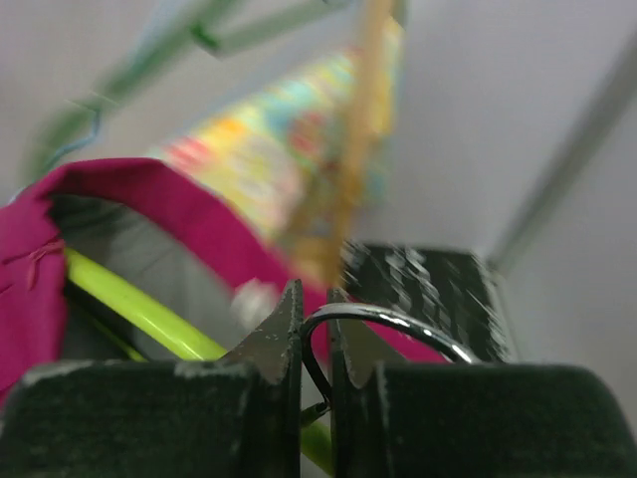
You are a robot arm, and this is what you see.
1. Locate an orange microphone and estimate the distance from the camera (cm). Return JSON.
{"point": null, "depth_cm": null}
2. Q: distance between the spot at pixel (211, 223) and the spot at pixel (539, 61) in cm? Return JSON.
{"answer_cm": 46.8}
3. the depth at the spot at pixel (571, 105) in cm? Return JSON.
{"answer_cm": 51.2}
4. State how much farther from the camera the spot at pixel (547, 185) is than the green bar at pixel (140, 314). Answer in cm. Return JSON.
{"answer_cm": 45.7}
